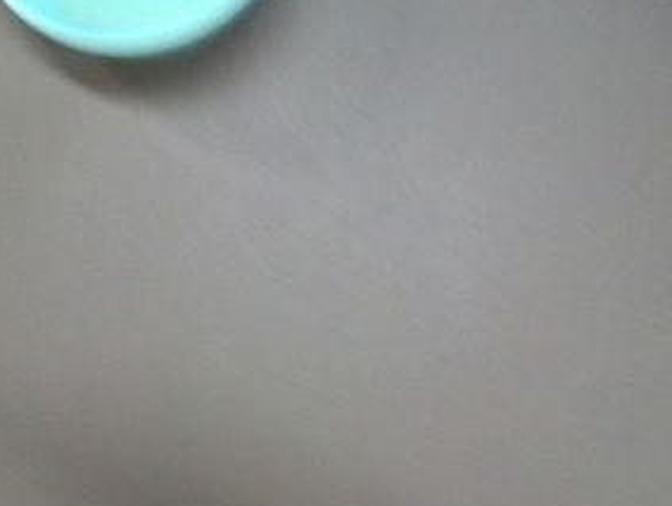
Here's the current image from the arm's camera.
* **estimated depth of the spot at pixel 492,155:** 17in
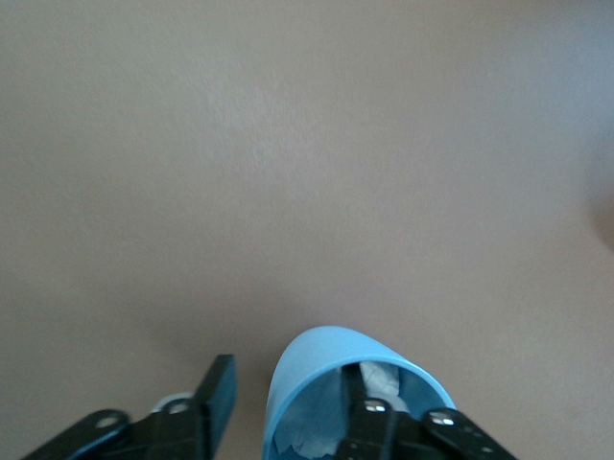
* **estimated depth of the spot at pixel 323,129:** 9in
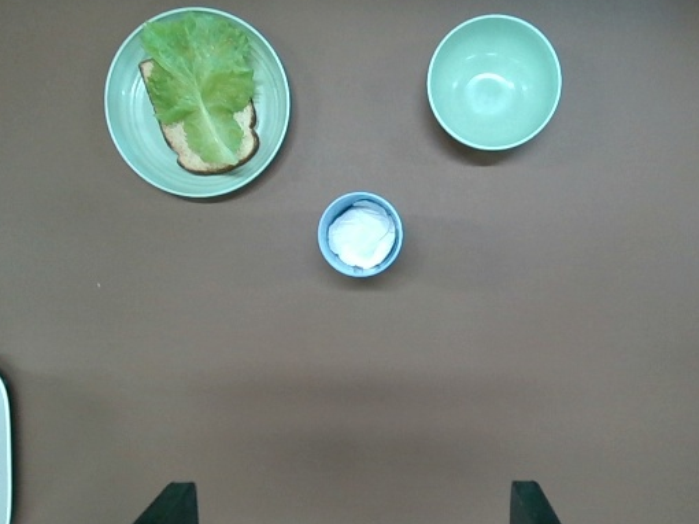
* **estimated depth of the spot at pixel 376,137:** 24in
